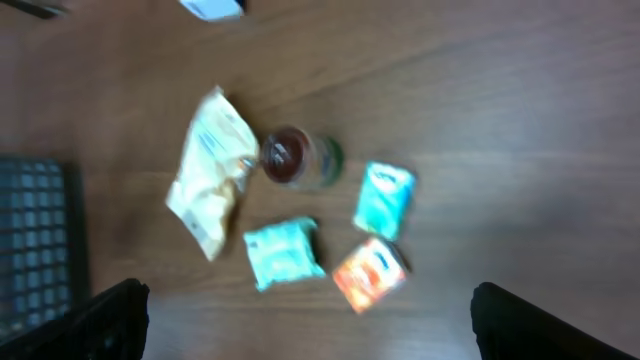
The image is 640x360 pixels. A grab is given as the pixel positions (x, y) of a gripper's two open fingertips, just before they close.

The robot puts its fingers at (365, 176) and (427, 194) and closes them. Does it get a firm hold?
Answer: No

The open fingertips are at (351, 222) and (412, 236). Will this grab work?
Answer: Yes

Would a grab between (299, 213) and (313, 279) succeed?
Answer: Yes

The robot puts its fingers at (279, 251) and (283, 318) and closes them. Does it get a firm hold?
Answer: No

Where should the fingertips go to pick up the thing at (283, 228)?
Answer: [[279, 217], [296, 283]]

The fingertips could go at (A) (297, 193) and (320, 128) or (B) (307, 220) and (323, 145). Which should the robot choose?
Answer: A

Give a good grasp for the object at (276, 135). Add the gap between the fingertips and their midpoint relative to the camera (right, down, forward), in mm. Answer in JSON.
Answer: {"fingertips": [[296, 196], [305, 120]], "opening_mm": 86, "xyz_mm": [-18, -22, 367]}

